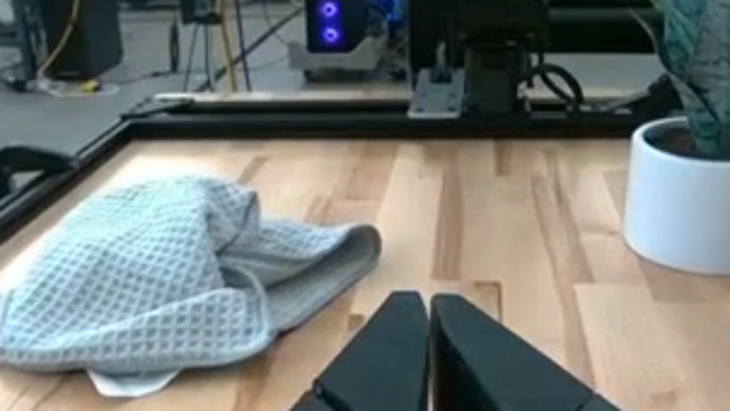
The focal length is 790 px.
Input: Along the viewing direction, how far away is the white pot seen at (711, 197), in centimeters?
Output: 46.8 centimeters, roughly.
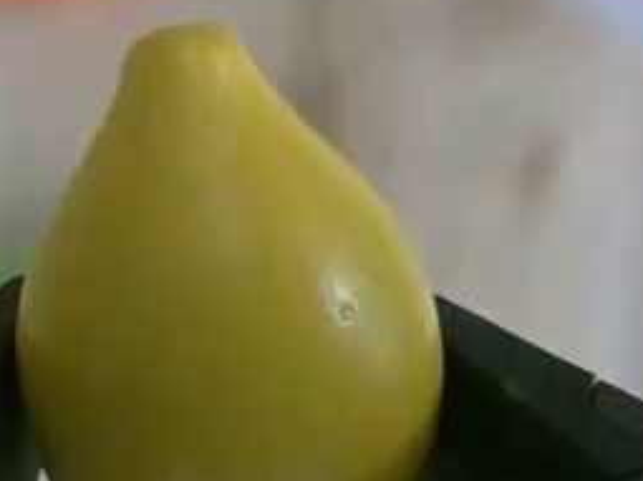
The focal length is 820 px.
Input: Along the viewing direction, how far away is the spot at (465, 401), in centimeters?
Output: 8.7 centimeters, roughly.
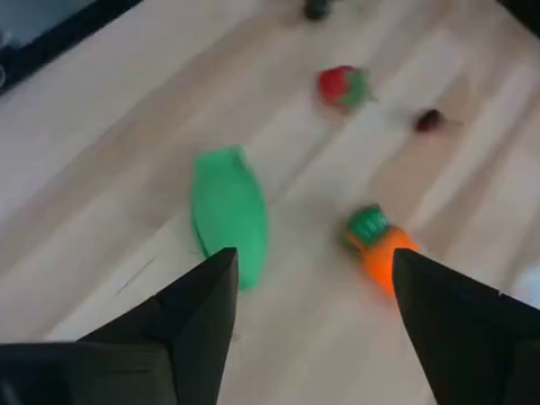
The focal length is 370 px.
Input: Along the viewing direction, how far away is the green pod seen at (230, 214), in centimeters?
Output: 22.4 centimeters, roughly.
